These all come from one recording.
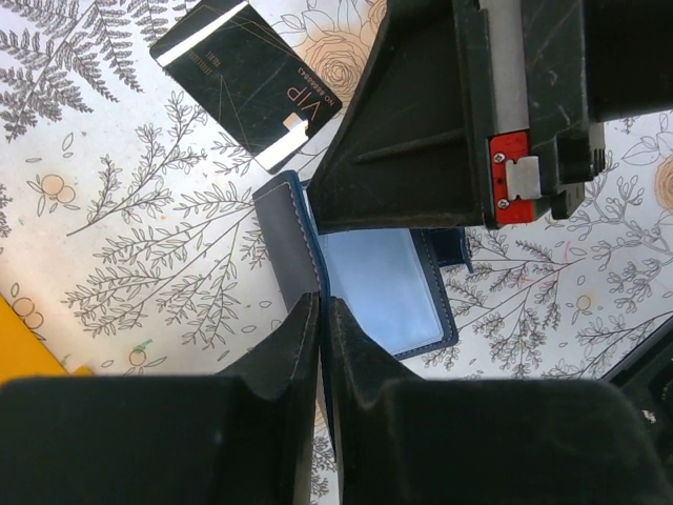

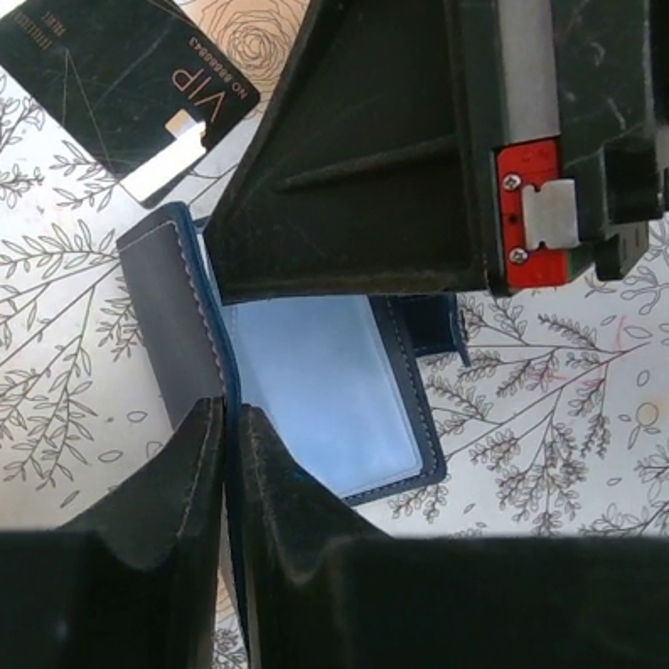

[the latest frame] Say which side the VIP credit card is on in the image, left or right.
Left
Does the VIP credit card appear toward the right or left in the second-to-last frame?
Left
